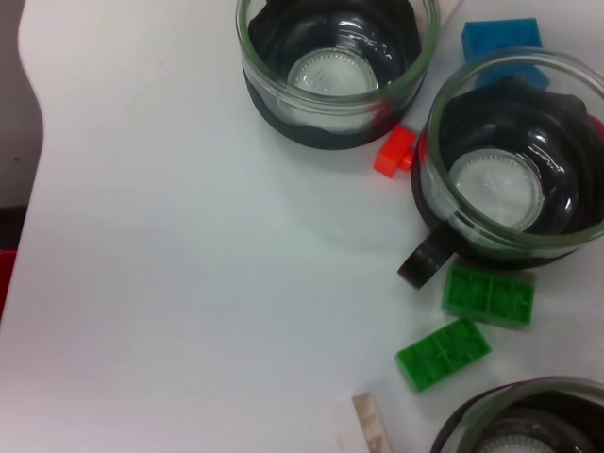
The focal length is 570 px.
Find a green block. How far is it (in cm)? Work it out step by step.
Location: (456, 344)
Endpoints: (406, 374), (480, 332)
Span in the image = sqrt((480 - 406)^2 + (374 - 332)^2) = 85 px
True span ≈ 3.3 cm
Depth = focal length * true span / span in the image = 570 * 3.3 / 85 = 22.1 cm
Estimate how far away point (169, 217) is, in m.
0.24
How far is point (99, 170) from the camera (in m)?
0.25
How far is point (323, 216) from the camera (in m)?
0.24
